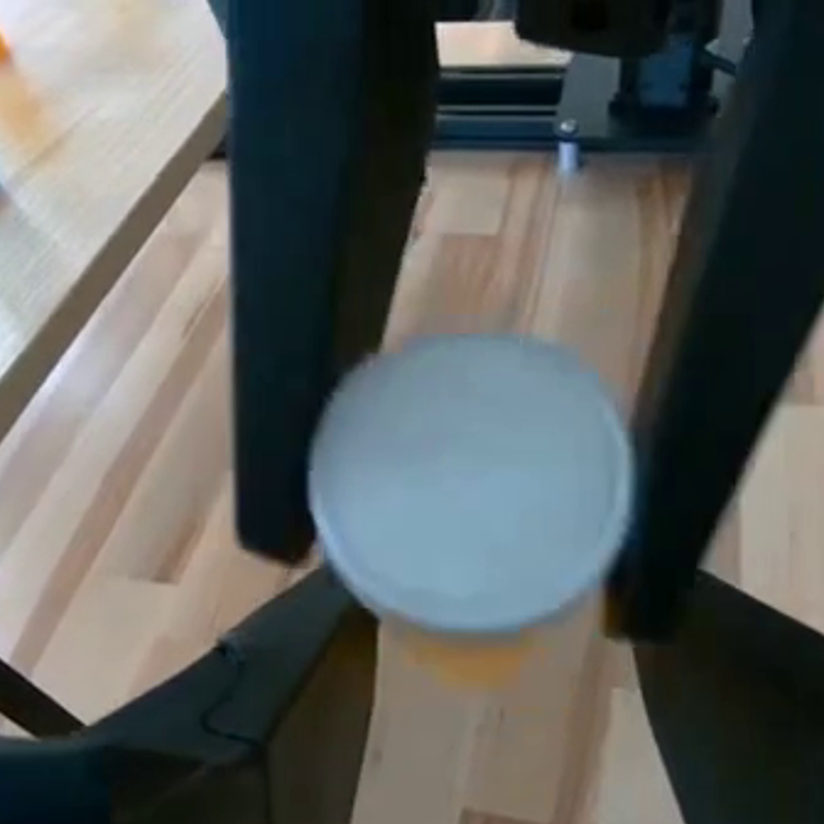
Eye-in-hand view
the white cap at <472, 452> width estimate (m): 0.027
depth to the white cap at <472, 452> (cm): 6.7
